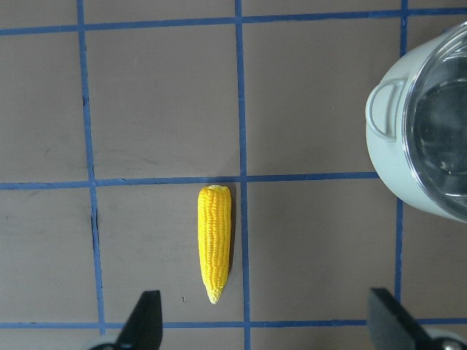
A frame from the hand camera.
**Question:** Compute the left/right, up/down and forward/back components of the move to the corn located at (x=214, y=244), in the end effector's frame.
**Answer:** 1.7 in to the left, then 3.1 in down, then 12.9 in forward

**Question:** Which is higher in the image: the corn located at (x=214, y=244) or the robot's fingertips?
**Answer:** the corn located at (x=214, y=244)

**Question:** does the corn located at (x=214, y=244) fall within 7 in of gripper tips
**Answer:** no

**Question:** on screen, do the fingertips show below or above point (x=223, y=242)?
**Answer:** below

